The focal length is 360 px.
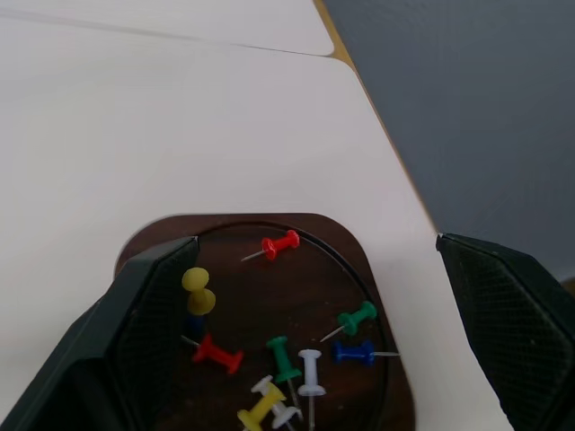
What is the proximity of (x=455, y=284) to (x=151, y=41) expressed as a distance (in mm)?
217

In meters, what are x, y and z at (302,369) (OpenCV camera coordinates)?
(0.007, 0.057, 0.130)

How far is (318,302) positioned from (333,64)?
20.2 cm

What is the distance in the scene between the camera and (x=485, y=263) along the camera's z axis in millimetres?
78

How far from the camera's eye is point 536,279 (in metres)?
0.07

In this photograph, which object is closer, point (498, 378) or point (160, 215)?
point (498, 378)

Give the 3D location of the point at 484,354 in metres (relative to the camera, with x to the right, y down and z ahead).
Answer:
(0.045, 0.031, 0.079)

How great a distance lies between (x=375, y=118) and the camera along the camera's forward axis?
0.841ft

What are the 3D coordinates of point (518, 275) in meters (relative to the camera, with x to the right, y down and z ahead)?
(0.046, 0.012, 0.069)

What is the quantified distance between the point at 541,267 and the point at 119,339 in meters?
0.08

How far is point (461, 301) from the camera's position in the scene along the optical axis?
0.295ft

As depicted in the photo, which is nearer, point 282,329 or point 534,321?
point 534,321

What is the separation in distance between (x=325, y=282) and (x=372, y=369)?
0.128 ft

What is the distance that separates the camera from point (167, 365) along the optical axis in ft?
0.24

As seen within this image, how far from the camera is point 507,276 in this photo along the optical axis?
71mm

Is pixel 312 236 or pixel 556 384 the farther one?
pixel 312 236

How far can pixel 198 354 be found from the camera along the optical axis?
119mm

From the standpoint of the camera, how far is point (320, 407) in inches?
4.97

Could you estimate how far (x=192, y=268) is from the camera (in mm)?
95

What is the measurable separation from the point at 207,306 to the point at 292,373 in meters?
0.05

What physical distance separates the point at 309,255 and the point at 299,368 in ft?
0.16

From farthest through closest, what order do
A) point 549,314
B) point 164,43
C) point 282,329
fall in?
point 164,43
point 282,329
point 549,314

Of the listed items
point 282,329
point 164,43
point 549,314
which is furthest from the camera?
point 164,43
